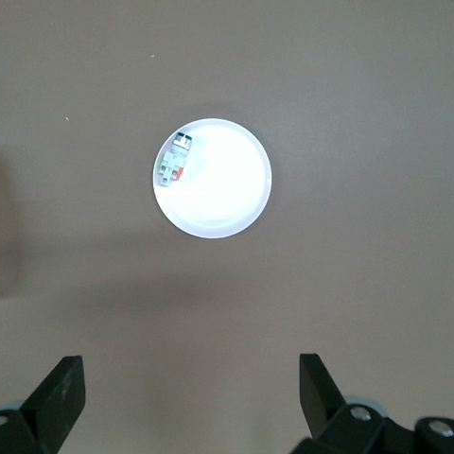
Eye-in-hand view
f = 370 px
Give the end-effector-frame move to the pink plate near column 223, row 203, all three parts.
Options: right: 3 cm; up: 5 cm; forward: 43 cm | left: 3 cm; down: 5 cm; forward: 43 cm | left: 3 cm; up: 5 cm; forward: 43 cm | right: 3 cm; down: 5 cm; forward: 43 cm
right: 3 cm; up: 5 cm; forward: 43 cm
